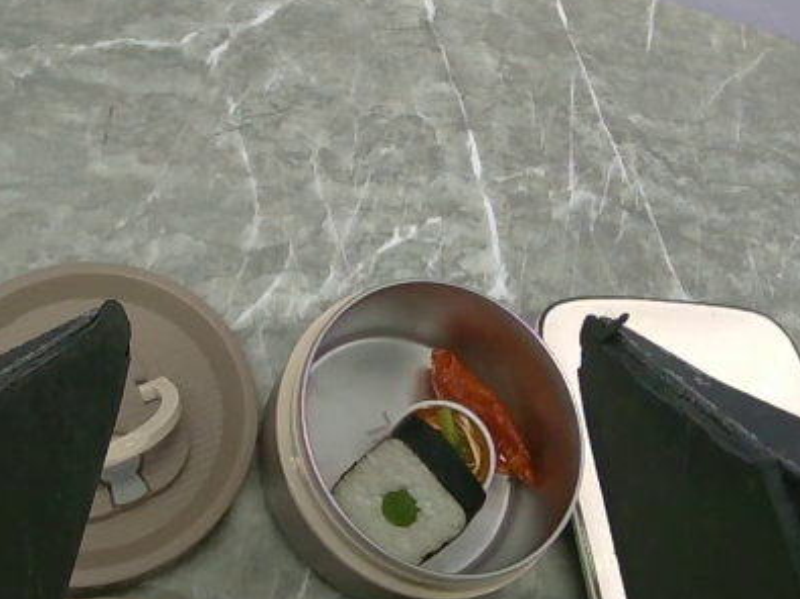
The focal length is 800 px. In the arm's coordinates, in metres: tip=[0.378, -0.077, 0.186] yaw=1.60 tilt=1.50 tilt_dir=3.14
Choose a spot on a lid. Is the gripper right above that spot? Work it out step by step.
Lid: at (179, 454)
Where the gripper would land: (201, 528)
Error right in the picture: about -0.011 m
Error up in the picture: about 0.024 m
Picture right, in the arm's axes = (cos(yaw), sin(yaw)) = (cos(1.60), sin(1.60)) = (-0.029, 1.000)
Picture up, in the arm's axes = (-sin(yaw), cos(yaw)) = (-1.000, -0.029)
Move = error right * picture right + error up * picture up = -0.011 * (-0.029, 1.000) + 0.024 * (-1.000, -0.029) = (-0.024, -0.012) m
New position = tip + move = (0.378, -0.077) + (-0.024, -0.012) = (0.354, -0.089) m
Length of the move = sqrt((-0.024)^2 + (-0.012)^2) = 0.027 m
Lined up (within 0.02 m)? 0.027 >= 0.02, so no
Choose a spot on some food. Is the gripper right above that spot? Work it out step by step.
Food: at (410, 494)
Where the gripper would land: (201, 528)
Error right in the picture: about 0.064 m
Error up in the picture: about 0.012 m
Picture right, in the arm's axes = (cos(yaw), sin(yaw)) = (cos(1.60), sin(1.60)) = (-0.029, 1.000)
Picture up, in the arm's axes = (-sin(yaw), cos(yaw)) = (-1.000, -0.029)
Move = error right * picture right + error up * picture up = 0.064 * (-0.029, 1.000) + 0.012 * (-1.000, -0.029) = (-0.014, 0.064) m
New position = tip + move = (0.378, -0.077) + (-0.014, 0.064) = (0.364, -0.013) m
Length of the move = sqrt((-0.014)^2 + 0.064^2) = 0.066 m
Lined up (within 0.02 m)? 0.066 >= 0.02, so no
